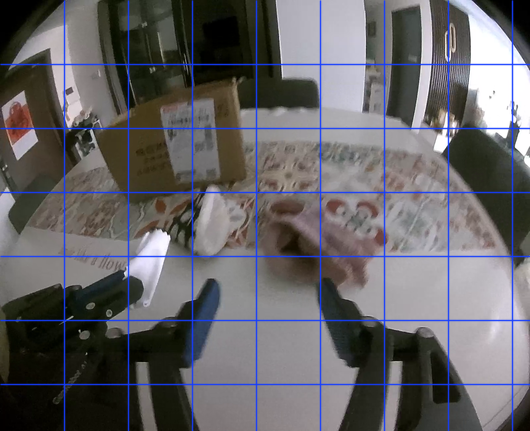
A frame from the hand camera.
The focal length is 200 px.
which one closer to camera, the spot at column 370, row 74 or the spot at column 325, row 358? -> spot at column 325, row 358
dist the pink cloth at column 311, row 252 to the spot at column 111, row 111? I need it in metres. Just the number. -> 2.281
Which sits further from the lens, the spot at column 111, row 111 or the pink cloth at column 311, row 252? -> spot at column 111, row 111
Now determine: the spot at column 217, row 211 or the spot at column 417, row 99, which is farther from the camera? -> spot at column 417, row 99
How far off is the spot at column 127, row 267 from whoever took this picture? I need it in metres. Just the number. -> 0.123
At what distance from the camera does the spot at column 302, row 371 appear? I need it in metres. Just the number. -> 0.140
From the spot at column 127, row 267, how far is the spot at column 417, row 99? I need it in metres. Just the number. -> 3.112
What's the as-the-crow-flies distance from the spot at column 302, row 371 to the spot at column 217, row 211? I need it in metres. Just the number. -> 0.184
